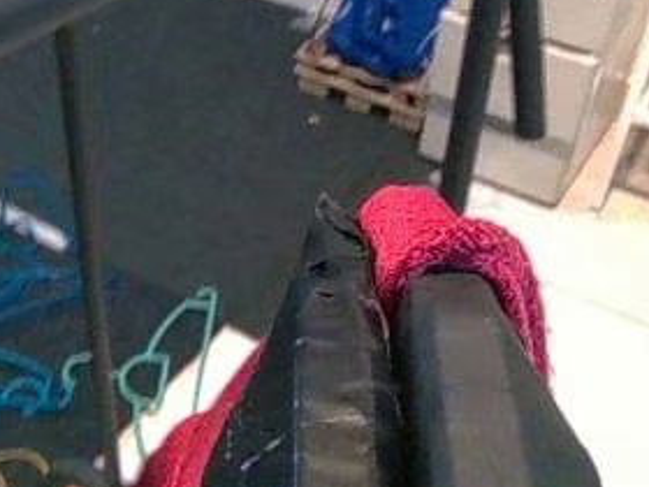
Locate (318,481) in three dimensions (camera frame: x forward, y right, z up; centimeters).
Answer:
(6.6, -0.1, -1.6)

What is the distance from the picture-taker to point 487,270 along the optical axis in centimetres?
9.1

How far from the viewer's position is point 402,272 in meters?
0.09

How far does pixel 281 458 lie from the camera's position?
6.9 cm

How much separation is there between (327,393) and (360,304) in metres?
0.01

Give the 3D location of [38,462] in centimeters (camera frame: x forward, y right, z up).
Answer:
(106.7, -32.3, -24.5)

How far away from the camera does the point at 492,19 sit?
0.56m

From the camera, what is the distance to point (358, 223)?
0.323 ft

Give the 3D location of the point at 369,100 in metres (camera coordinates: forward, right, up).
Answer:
(1.629, 0.077, 0.249)

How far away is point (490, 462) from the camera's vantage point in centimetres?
6.8

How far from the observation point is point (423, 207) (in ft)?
0.33

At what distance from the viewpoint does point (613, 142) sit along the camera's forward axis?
1548mm

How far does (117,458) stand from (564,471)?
3.025 ft

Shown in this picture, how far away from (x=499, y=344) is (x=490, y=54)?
0.53 m

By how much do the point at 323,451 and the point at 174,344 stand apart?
116.3 cm

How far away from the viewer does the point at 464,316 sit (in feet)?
0.27

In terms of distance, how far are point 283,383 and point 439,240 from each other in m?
0.02
